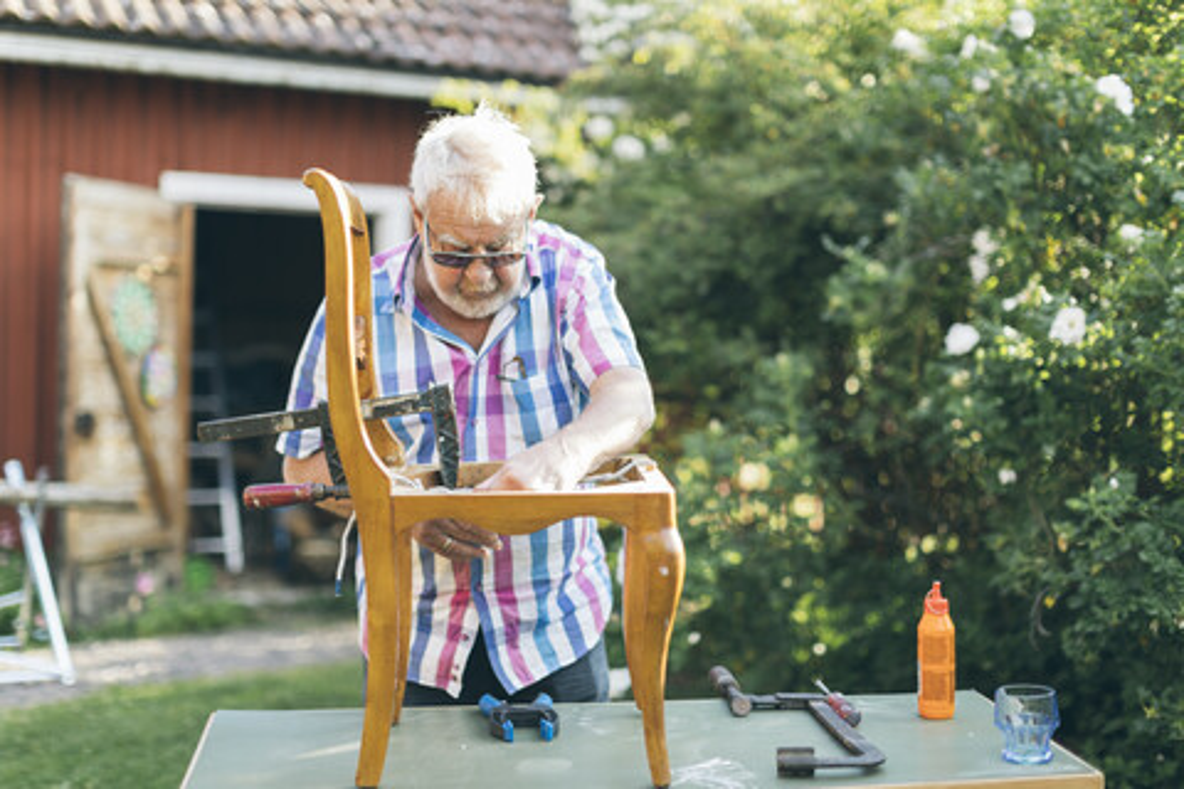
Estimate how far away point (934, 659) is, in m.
2.574
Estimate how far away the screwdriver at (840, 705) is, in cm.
255.2
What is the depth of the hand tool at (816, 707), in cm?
250.6
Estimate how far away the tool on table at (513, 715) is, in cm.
246.5
